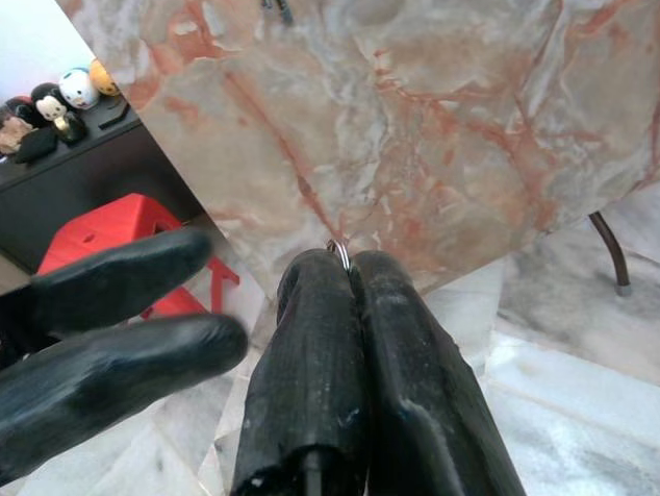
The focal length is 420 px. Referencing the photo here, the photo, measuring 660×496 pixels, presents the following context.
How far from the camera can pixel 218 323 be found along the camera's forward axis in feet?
0.397

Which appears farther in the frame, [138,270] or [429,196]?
[429,196]

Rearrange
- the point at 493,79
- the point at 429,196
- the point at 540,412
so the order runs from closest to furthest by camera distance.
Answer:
1. the point at 493,79
2. the point at 429,196
3. the point at 540,412

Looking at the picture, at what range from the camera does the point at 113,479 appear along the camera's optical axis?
3.425 ft

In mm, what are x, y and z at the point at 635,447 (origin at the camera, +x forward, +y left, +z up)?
(715, -512, -334)

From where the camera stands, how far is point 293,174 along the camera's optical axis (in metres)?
0.592

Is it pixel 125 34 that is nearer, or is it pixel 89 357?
pixel 89 357

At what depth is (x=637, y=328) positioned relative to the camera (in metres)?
0.833

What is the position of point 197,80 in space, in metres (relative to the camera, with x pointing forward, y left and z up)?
(0.494, 0.157, 0.197)

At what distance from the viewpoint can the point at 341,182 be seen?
617 millimetres

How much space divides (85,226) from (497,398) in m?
1.022

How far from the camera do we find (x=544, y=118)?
641mm

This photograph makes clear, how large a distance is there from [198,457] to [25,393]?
1031 millimetres

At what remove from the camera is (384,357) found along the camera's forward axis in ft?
0.199

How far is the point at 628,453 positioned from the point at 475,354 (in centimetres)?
29.4

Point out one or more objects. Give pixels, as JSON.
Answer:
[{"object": "key ring", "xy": [338, 248]}]

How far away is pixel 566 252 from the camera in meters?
0.985

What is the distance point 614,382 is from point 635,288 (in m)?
0.221
